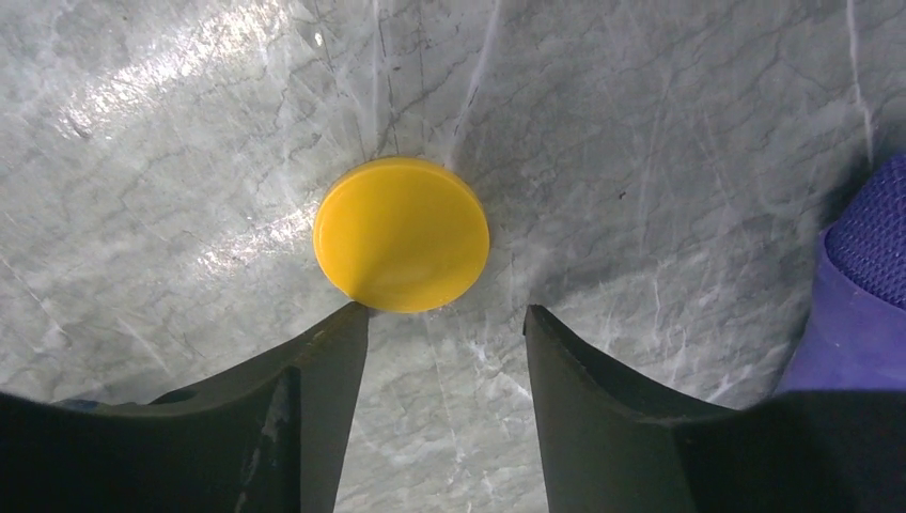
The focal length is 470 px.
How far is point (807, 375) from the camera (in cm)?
15.0
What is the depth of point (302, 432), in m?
0.091
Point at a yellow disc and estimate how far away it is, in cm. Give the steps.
Location: (401, 223)
Edges: (317, 214), (486, 256)
Size in pixels = sqrt((486 - 317)**2 + (256 - 214)**2) = 174 px
Actual size ~ 4.8 cm
Distance = focal length * actual size / size in pixels = 470 * 4.8 / 174 = 13.0 cm
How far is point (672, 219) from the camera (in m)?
0.138
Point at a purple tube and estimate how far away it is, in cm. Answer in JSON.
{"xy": [850, 352], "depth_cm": 12.7}
